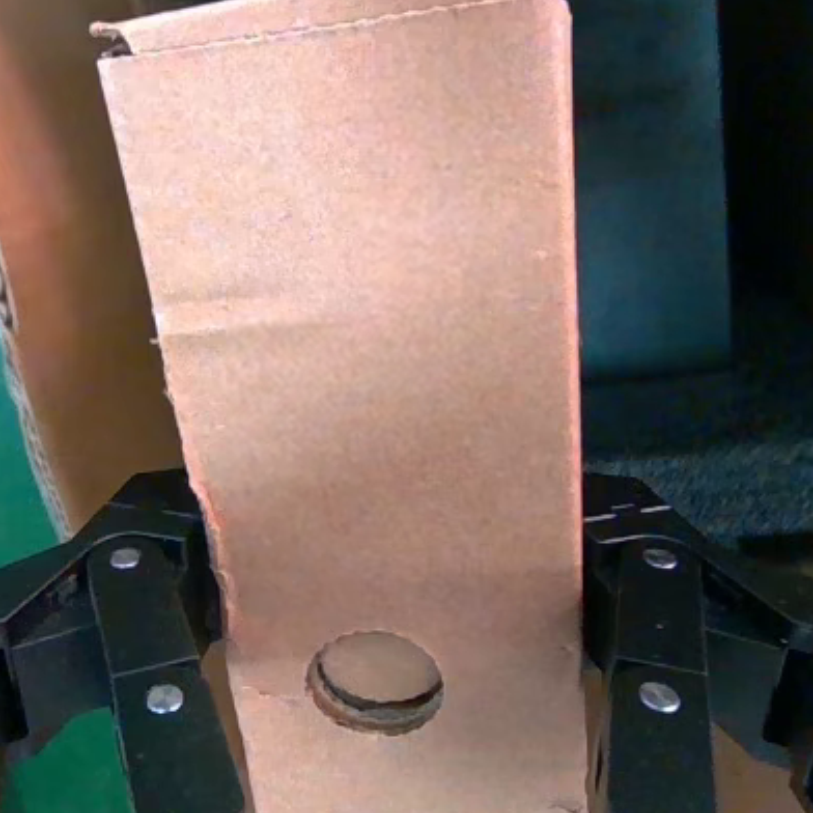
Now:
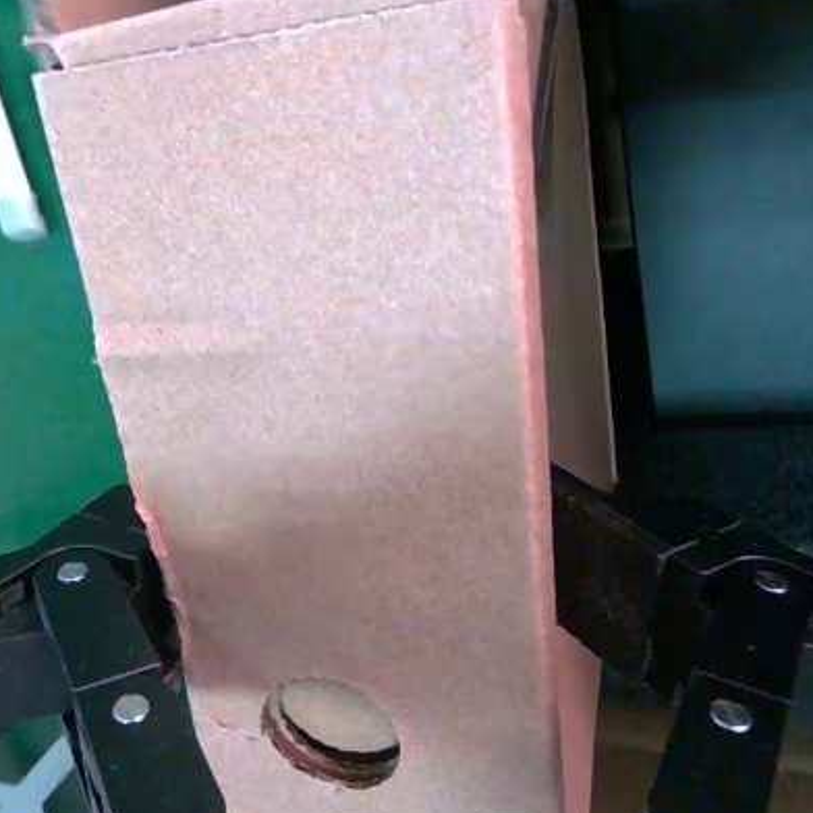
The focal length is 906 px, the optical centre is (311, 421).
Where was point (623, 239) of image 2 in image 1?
hidden
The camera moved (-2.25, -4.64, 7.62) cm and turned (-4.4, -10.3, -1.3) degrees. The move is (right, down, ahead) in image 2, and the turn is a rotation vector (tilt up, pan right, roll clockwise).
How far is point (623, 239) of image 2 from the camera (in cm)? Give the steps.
Match in image 1: hidden, so can't triangulate
Estimated depth ≈ 35.6 cm
